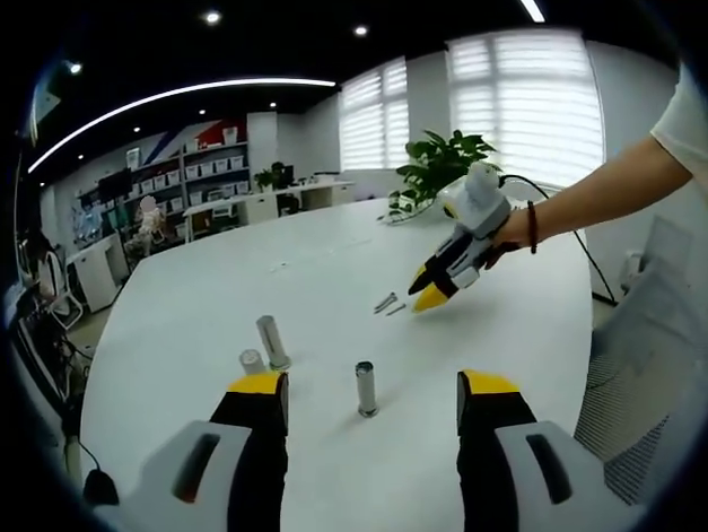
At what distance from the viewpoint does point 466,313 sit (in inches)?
12.67

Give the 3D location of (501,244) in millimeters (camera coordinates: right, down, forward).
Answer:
(185, -28, 258)

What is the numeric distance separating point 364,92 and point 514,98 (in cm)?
259.7

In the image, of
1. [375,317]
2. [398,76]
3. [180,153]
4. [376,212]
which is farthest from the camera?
[180,153]

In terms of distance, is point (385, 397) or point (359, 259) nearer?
point (385, 397)

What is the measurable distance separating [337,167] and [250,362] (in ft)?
15.627

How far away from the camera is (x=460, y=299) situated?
1.174 feet

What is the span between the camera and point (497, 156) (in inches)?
78.88

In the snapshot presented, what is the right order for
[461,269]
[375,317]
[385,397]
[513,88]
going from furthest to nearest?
[513,88], [375,317], [461,269], [385,397]

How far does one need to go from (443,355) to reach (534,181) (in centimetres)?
244.0

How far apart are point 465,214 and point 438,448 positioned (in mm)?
242

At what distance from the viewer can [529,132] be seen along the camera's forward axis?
1614 mm

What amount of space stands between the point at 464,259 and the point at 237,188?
5.316 m

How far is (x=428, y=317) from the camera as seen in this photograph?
323 mm

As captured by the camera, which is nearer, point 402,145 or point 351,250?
point 351,250

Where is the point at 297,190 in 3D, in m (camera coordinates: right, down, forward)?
(-0.807, -1.069, 3.205)

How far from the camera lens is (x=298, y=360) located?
26.3cm

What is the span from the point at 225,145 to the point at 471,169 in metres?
5.400

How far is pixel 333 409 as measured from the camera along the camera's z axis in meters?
0.197

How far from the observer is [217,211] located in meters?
4.016

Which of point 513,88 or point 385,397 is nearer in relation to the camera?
point 385,397

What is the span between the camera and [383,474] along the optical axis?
0.431 ft

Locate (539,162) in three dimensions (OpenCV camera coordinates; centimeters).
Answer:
(178.6, -103.7, 164.7)
